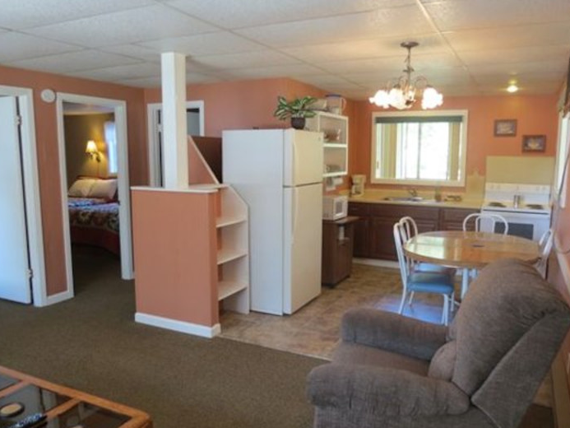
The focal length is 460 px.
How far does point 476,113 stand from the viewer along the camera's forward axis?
235 inches

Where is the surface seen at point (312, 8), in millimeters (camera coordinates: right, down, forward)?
(154, -1124, 2510)

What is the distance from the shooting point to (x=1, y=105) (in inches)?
172

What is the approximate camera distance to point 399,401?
1.75 m

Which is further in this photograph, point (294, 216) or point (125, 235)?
point (125, 235)

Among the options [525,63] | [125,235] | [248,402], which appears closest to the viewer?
[248,402]

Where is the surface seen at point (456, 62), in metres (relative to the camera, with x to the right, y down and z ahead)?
(1.47, -1.30, 3.87)

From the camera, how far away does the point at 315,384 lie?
6.02ft

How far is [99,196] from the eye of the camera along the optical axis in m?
8.05

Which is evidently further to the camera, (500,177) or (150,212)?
(500,177)

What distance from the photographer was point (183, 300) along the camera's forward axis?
3843 mm

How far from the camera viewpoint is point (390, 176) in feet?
21.7

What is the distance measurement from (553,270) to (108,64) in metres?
4.26

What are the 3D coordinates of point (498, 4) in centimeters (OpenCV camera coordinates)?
(113, -111, 239)

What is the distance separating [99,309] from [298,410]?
8.45ft

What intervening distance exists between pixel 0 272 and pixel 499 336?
4.80 metres

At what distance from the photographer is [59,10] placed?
102 inches

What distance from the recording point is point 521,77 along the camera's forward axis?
4548 mm

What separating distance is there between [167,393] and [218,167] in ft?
7.94

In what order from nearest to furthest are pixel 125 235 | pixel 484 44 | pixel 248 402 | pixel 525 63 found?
pixel 248 402
pixel 484 44
pixel 525 63
pixel 125 235

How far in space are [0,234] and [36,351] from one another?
1710mm

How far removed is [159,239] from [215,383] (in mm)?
1408

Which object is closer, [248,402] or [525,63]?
[248,402]
